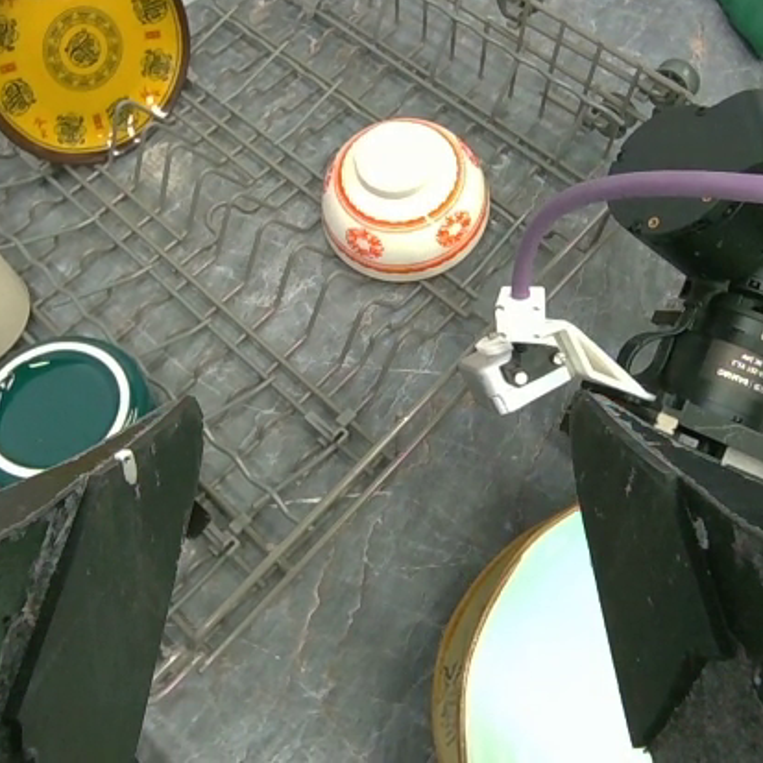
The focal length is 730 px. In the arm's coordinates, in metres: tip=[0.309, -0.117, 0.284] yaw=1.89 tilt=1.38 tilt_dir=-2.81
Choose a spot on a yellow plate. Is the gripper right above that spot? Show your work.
Yellow plate: pixel (78, 43)
Going straight down, the gripper lands at: (412, 603)
Gap right in the picture ≈ -0.215 m
Gap up in the picture ≈ 0.335 m
Picture right, in the arm's axes = (cos(yaw), sin(yaw)) = (cos(1.89), sin(1.89)) = (-0.314, 0.949)
Picture up, in the arm's axes = (-sin(yaw), cos(yaw)) = (-0.949, -0.314)
Move = gap right × picture right + gap up × picture up = -0.215 × (-0.314, 0.949) + 0.335 × (-0.949, -0.314) = (-0.250, -0.309) m
Goal = tip + move = (0.309, -0.117) + (-0.250, -0.309) = (0.059, -0.426) m
Length of the move = √((-0.250)² + (-0.309)²) = 0.397 m
Lined up (within 0.02 m)? 0.397 ≥ 0.02, so no
